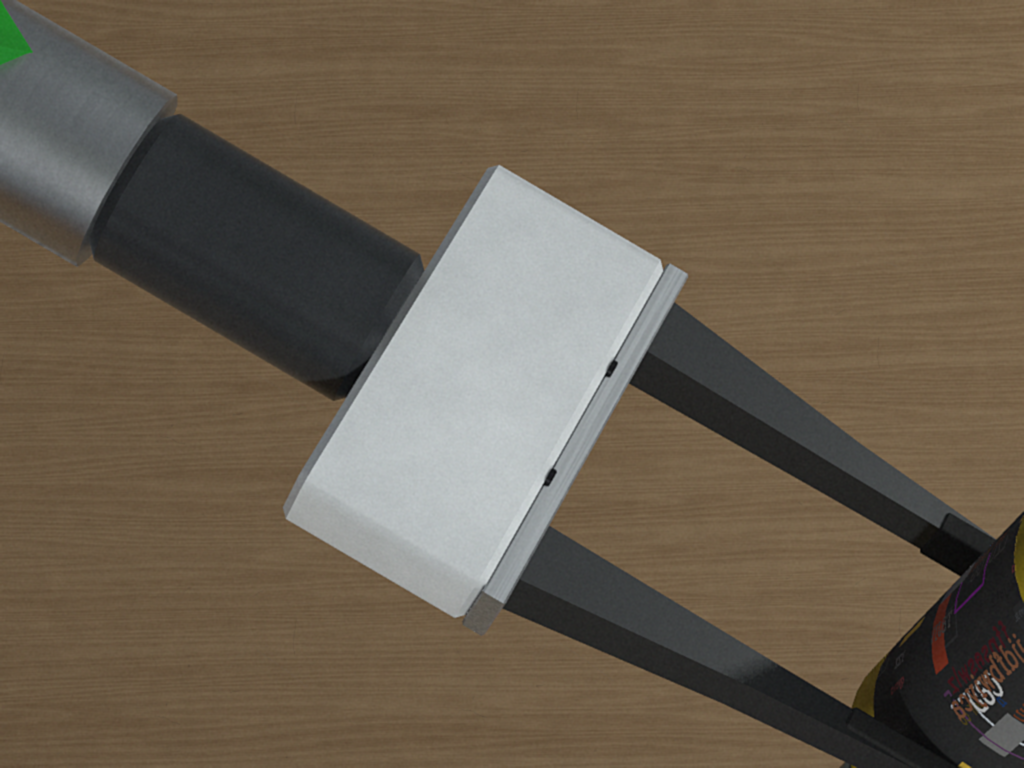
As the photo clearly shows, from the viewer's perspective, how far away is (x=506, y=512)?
77.1 cm

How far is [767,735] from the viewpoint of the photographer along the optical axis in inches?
78.00

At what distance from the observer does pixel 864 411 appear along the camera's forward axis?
2.072 meters

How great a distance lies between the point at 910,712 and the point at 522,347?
0.124 metres

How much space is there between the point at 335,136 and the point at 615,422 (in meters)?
0.266

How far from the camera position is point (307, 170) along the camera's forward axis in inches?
84.26

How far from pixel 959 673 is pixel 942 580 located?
4.181 ft

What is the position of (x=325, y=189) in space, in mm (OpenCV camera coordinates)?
(-118, -123, 2135)

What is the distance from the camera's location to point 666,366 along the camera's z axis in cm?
80.6

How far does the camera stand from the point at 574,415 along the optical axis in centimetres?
78.7

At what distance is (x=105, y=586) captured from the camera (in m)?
2.018

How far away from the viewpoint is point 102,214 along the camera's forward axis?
0.782 metres

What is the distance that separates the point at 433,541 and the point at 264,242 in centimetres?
8.0

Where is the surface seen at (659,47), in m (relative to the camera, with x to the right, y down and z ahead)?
(0.095, -0.217, 2.182)

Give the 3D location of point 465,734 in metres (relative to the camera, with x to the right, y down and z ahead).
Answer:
(-0.027, 0.205, 1.980)

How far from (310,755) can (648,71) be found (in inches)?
19.97

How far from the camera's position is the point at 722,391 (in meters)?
0.806

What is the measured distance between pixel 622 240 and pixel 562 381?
0.143 ft
